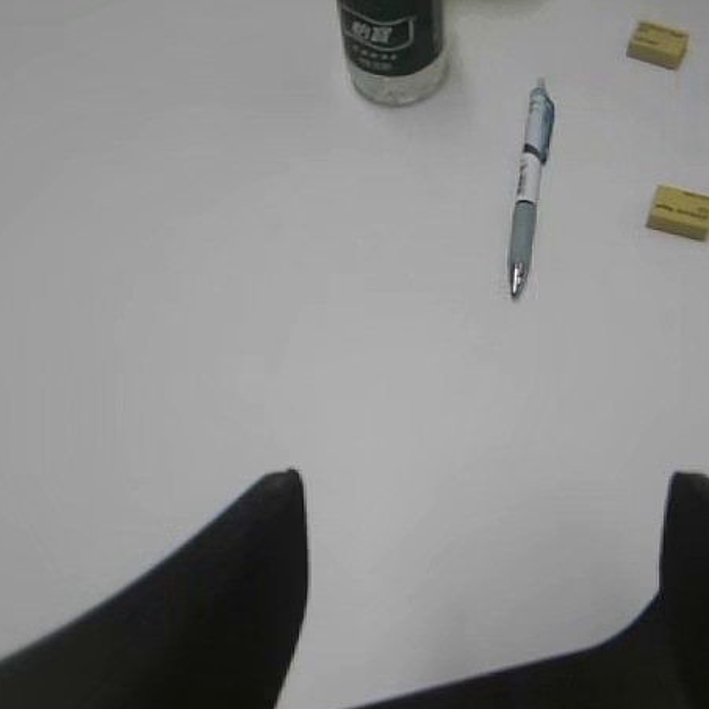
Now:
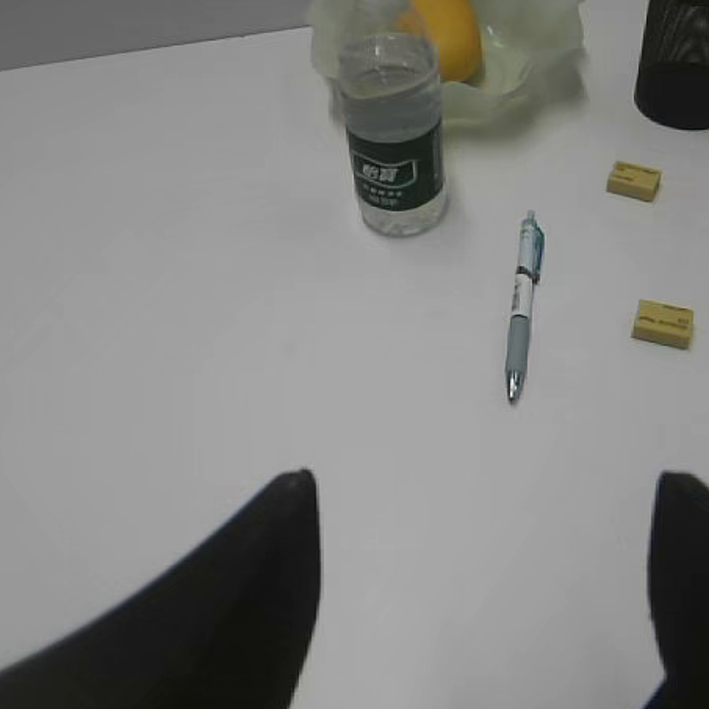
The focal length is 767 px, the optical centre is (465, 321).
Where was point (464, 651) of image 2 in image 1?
[458, 556]
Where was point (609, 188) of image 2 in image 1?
[630, 52]
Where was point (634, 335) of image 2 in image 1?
[649, 224]
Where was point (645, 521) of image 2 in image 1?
[650, 427]
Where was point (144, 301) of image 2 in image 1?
[114, 173]
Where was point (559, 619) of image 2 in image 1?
[556, 525]
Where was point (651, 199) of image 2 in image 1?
[676, 66]
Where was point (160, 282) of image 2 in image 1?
[131, 152]
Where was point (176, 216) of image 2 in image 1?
[145, 75]
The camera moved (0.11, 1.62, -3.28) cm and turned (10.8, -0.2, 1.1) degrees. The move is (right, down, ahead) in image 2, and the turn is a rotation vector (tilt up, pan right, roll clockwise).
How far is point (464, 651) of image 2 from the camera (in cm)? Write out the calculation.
In image 1: (458, 556)
Lens distortion: small
Without the rotation = (458, 556) rotated by (-10.8, 0.2, -1.1) degrees = (467, 726)
Disparity in y = 726 - 651 = 75 px
Pixels from centre = 726 - 321 = 405 px
Depth = (focal length × move down - pixels from centre × move ahead) / disparity = (767 × 1.62 - 405 × (-3.28)) / 75 = (1242.54 - (-1328.4)) / 75 = 2570.94 / 75 = 34.3 cm
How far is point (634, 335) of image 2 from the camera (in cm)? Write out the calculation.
In image 1: (649, 224)
Lens distortion: small
Without the rotation = (649, 224) rotated by (-10.8, 0.2, -1.1) degrees = (650, 366)
Disparity in y = 366 - 335 = 31 px
Pixels from centre = 366 - 321 = 45 px
Depth = (focal length × move down - pixels from centre × move ahead) / disparity = (767 × 1.62 - 45 × (-3.28)) / 31 = (1242.54 - (-147.6)) / 31 = 1390.14 / 31 = 44.8 cm
